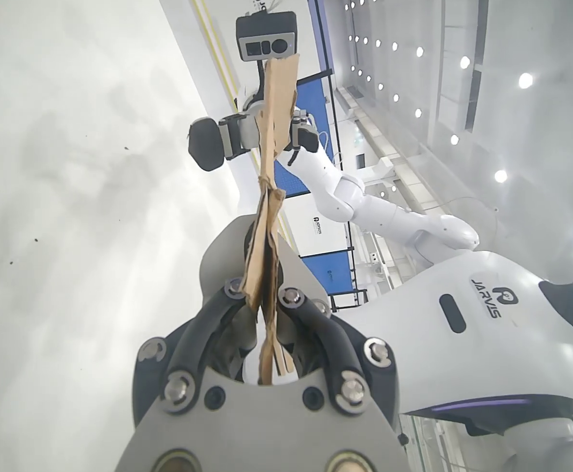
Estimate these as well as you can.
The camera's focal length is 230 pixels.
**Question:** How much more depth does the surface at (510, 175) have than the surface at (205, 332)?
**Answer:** 11.9 feet.

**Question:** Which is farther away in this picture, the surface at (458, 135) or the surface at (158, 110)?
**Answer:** The surface at (458, 135).

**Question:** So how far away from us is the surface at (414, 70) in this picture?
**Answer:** 16.4 feet.

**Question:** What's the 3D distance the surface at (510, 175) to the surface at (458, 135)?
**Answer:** 4.3 feet.

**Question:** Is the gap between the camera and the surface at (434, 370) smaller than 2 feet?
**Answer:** Yes.

